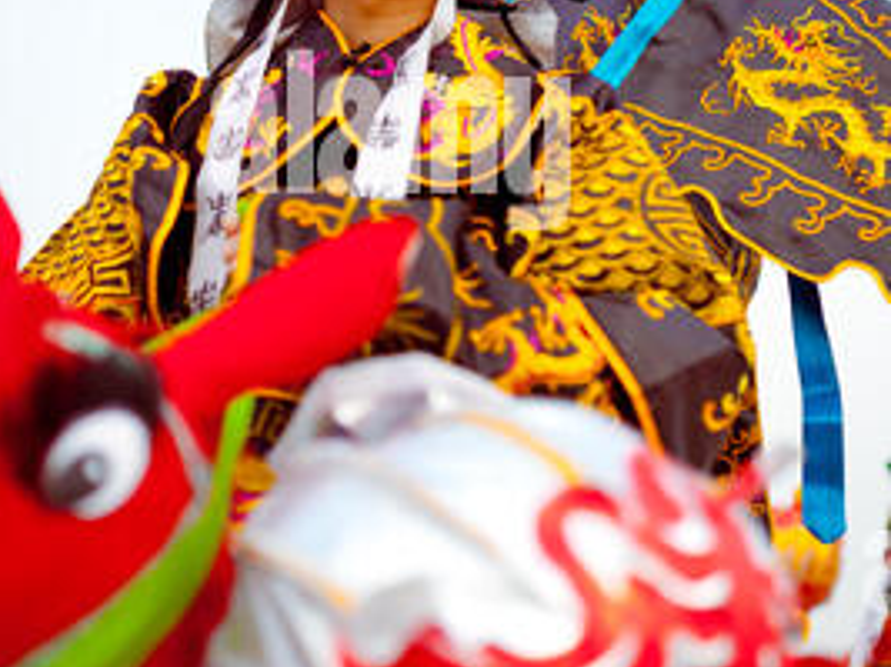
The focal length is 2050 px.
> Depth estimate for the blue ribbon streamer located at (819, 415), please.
1.96 m
